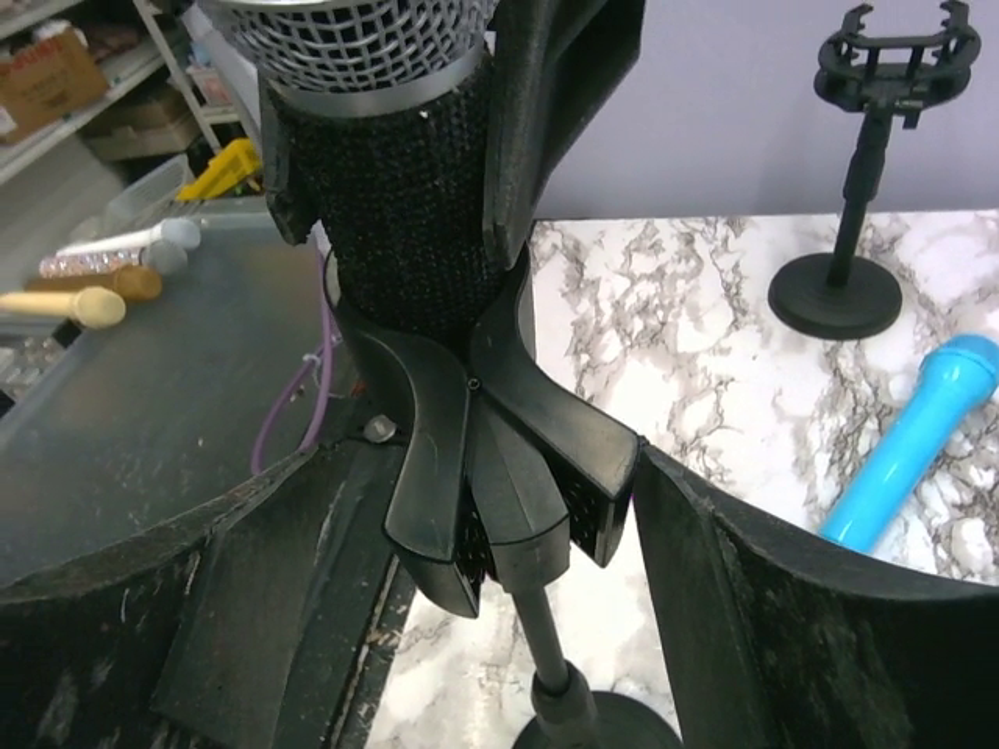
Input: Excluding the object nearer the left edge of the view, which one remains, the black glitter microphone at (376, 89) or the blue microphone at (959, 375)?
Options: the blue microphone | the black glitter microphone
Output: the blue microphone
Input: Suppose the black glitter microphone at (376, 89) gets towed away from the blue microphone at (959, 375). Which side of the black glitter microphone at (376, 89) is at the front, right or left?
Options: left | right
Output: left
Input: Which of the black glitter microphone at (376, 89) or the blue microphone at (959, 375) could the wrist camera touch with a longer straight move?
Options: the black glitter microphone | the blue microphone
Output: the blue microphone
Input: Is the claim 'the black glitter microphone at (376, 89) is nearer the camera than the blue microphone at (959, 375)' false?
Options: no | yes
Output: no
